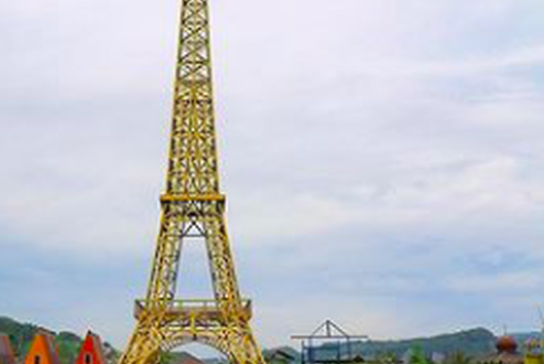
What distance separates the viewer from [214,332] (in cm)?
1935

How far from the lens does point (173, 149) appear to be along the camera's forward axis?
74.6 feet

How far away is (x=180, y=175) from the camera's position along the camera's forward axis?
22.3m

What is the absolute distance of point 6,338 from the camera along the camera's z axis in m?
47.3

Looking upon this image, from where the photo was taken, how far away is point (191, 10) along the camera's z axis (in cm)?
2525

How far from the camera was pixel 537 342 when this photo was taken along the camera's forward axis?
6980cm

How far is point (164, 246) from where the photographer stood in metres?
21.0

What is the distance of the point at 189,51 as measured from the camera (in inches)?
961

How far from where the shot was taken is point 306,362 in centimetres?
7473
